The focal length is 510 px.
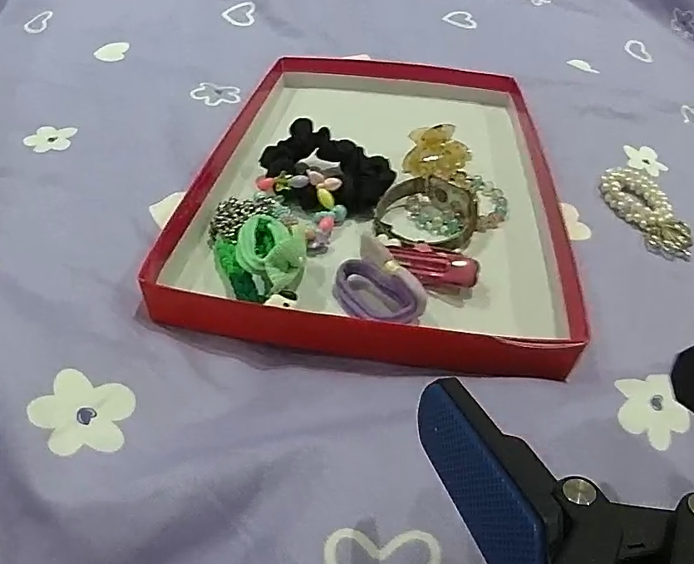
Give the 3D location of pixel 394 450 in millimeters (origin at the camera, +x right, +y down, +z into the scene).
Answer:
(18, 56, 168)

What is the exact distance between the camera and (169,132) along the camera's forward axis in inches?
14.16

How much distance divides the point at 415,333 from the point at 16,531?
180 millimetres

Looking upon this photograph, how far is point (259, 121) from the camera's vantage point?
0.377 meters

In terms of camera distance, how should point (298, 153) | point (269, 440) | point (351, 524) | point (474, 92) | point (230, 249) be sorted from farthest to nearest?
point (474, 92) → point (298, 153) → point (230, 249) → point (269, 440) → point (351, 524)

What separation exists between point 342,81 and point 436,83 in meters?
0.085

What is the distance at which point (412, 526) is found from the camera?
149 mm

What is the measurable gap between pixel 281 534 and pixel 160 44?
18.58 inches

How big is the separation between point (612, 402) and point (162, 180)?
0.959ft

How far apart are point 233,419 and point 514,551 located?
14.8cm

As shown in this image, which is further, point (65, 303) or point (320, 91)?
point (320, 91)

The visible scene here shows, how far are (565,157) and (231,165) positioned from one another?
25.7 cm

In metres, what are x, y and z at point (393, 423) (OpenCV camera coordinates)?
(0.018, 0.050, 0.178)

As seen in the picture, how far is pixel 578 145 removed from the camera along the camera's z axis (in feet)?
1.257

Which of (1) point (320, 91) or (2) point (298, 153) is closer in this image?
(2) point (298, 153)

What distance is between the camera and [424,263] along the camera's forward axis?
267 mm

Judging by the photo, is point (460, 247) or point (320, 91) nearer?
point (460, 247)

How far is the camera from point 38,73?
41.0 centimetres

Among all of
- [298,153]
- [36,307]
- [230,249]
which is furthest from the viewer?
[298,153]

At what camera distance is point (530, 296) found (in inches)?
10.56

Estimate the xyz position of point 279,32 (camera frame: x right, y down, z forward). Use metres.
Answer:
(-0.059, -0.255, 0.480)

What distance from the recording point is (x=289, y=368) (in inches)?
9.05

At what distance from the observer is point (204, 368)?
22.4cm
